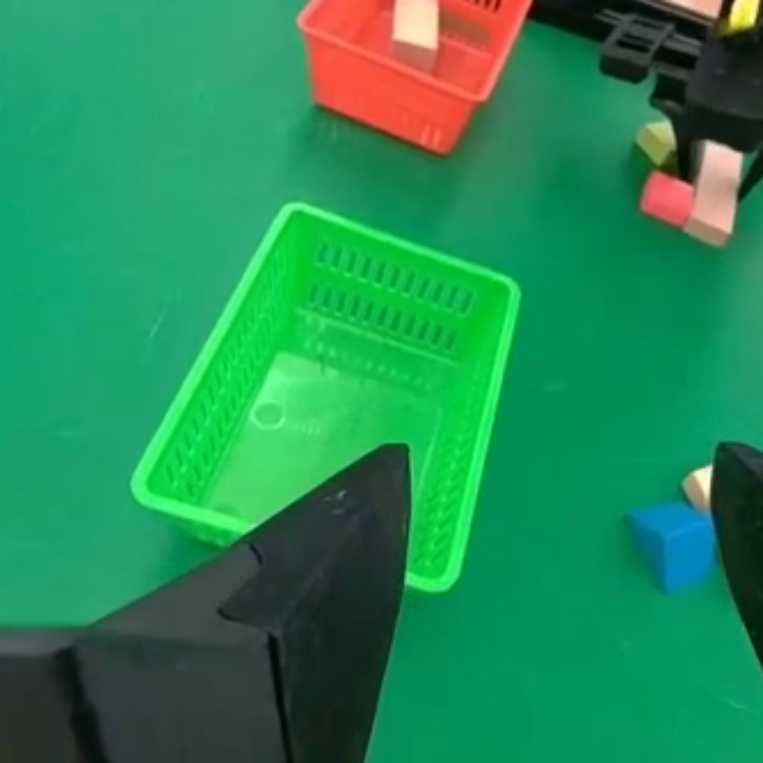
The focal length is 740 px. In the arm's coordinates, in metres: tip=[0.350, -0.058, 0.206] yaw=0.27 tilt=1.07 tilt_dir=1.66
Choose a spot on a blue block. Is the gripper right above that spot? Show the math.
Blue block: pixel (672, 524)
Going straight down, the gripper lands at: (344, 760)
Error right in the image ~ 0.133 m
Error up in the image ~ 0.101 m
Image right, in the arm's axes = (cos(yaw), sin(yaw)) = (cos(0.27), sin(0.27)) = (0.964, 0.267)
Image up, in the arm's axes = (-sin(yaw), cos(yaw)) = (-0.267, 0.964)
Move = error right * image right + error up * image up = 0.133 * (0.964, 0.267) + 0.101 * (-0.267, 0.964) = (0.101, 0.133) m
Goal = tip + move = (0.350, -0.058) + (0.101, 0.133) = (0.451, 0.075) m
Length of the move = sqrt(0.101**2 + 0.133**2) = 0.167 m
Lined up (within 0.02 m)? 0.167 >= 0.02, so no
